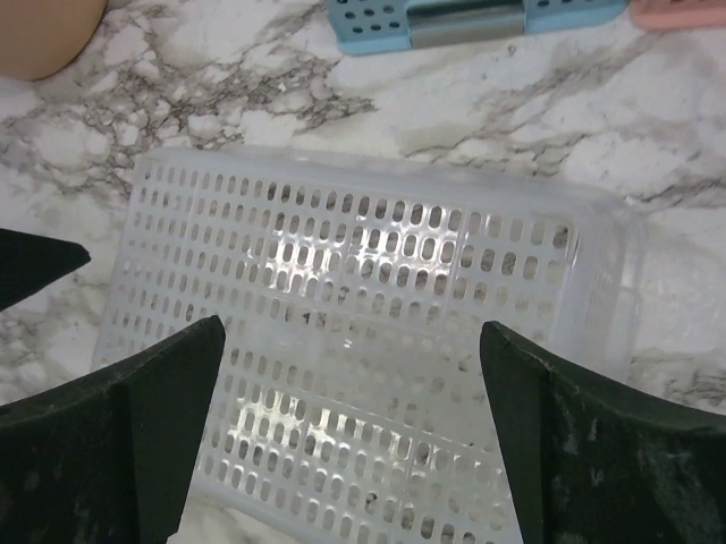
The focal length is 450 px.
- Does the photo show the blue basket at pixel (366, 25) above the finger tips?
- Yes.
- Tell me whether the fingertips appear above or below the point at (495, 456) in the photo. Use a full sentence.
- In the photo, the fingertips are above the point at (495, 456).
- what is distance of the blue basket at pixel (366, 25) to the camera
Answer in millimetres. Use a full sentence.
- The distance between the lens and the blue basket is 329 millimetres.
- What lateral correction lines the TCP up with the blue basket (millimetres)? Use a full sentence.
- Taken left-right from the claw, the blue basket is located 8 millimetres to the right.
